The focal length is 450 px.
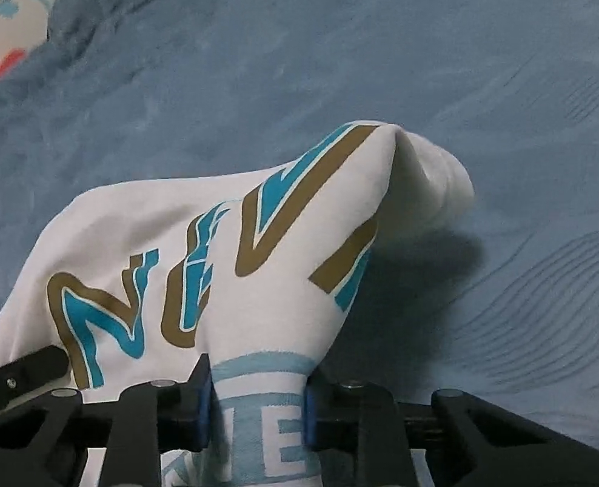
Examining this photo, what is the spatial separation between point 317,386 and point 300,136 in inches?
14.36

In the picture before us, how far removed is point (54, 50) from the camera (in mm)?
1093

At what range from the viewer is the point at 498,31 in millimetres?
423

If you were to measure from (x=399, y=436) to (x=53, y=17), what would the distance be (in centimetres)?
143.7

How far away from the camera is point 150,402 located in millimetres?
86

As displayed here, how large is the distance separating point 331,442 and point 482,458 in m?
0.038

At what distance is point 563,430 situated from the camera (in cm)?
18.9

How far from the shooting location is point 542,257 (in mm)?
254

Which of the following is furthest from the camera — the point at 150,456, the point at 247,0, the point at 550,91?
the point at 247,0

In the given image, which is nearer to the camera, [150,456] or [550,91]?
[150,456]

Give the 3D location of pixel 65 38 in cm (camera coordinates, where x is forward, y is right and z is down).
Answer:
(110.2, -66.3, -61.0)

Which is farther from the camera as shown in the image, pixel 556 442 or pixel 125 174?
pixel 125 174

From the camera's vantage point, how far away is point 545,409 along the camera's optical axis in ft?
0.659

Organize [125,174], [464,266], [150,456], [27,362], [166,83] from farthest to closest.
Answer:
[166,83] > [125,174] > [464,266] > [27,362] > [150,456]

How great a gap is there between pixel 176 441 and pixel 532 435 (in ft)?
0.241

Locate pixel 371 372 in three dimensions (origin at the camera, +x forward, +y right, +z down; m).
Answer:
(0.257, 0.043, 0.075)

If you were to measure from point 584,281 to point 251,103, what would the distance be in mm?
422

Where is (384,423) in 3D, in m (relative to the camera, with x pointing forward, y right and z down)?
(0.082, 0.017, 0.034)

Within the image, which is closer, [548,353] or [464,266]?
[548,353]

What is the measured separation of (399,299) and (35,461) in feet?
0.805

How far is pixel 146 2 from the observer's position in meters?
1.133

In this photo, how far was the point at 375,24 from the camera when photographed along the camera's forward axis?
544 millimetres

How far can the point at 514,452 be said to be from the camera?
0.065m
